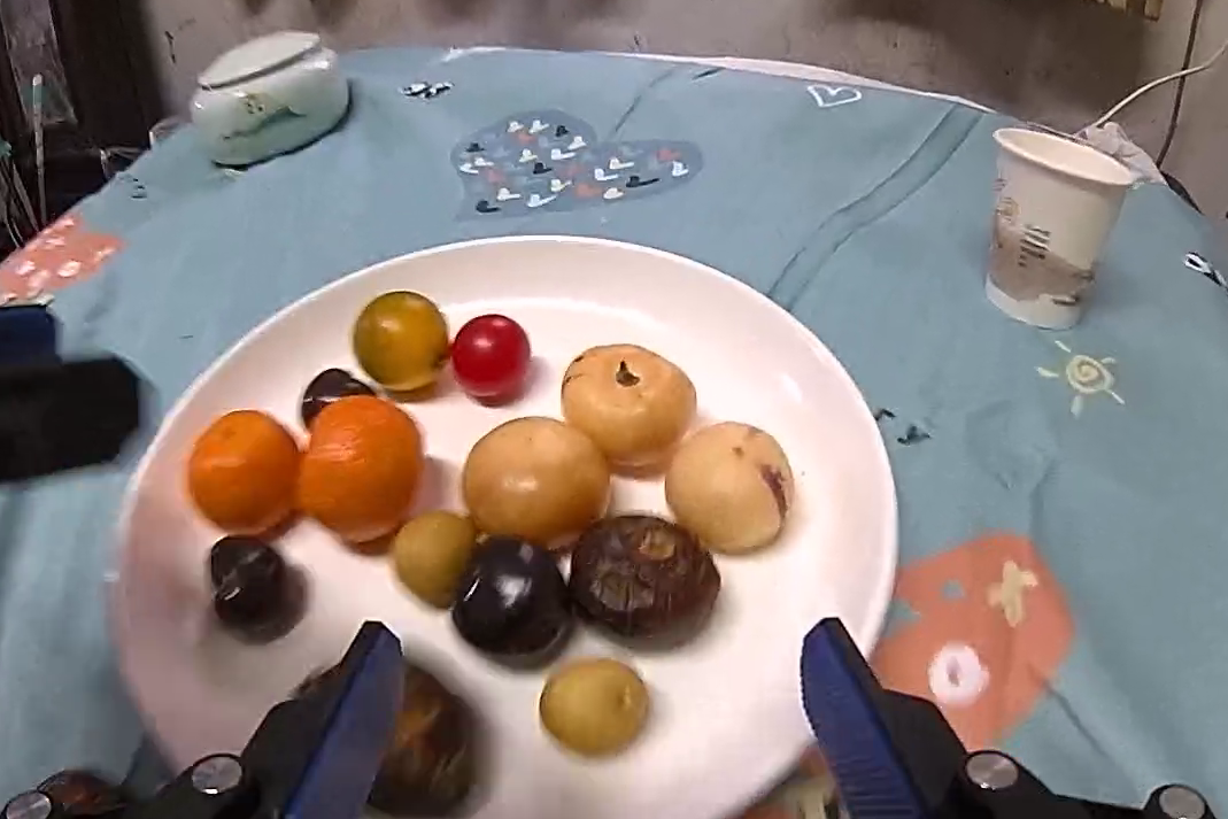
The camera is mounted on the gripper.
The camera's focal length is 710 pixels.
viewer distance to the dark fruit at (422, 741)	155 millimeters
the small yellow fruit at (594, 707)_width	28 millimeters
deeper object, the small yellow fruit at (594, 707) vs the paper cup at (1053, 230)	the paper cup
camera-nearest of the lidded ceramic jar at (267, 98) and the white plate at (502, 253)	the white plate
